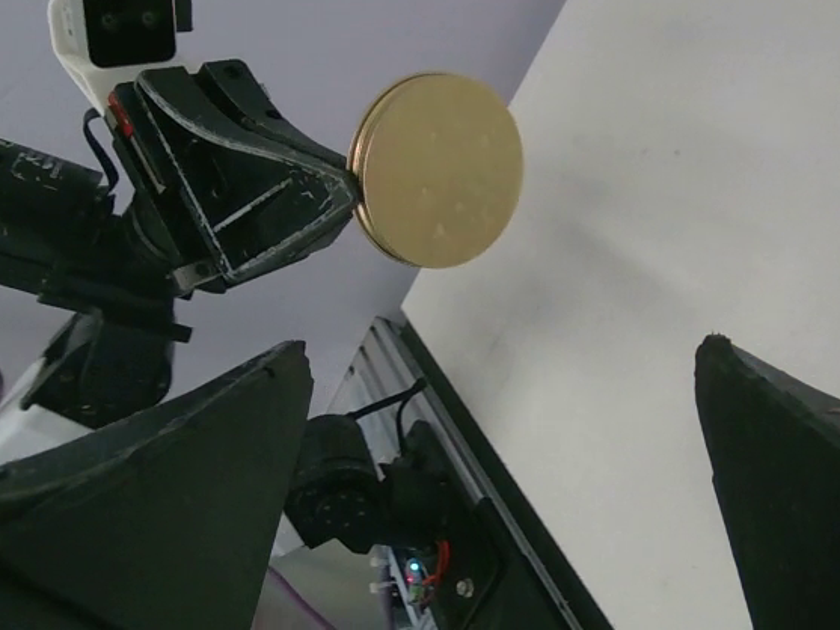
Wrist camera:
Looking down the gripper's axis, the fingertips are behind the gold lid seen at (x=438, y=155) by 12.5 centimetres.
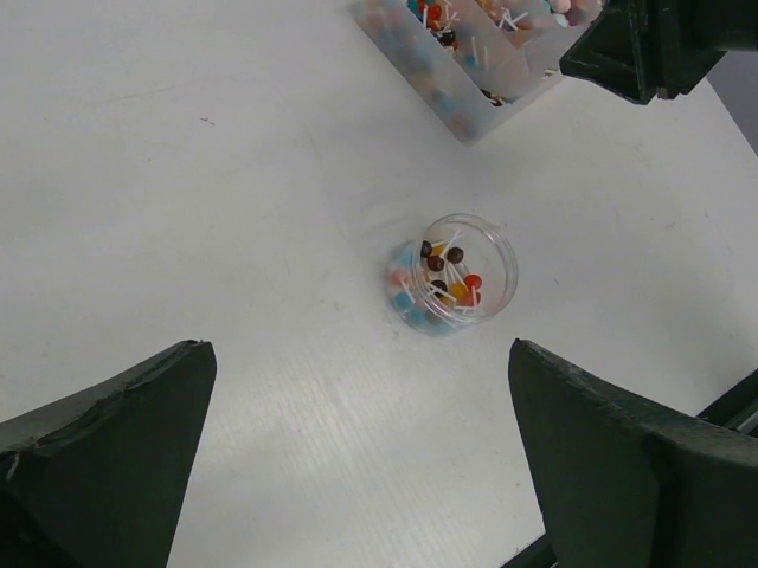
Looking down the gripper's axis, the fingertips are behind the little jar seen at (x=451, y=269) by 20.8 centimetres.
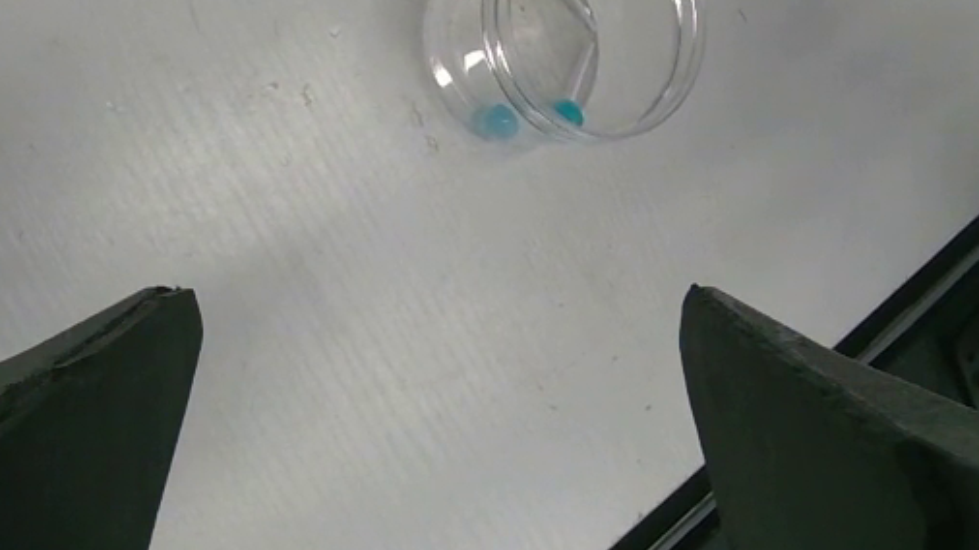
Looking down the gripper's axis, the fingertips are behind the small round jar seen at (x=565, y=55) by 18.6 centimetres.
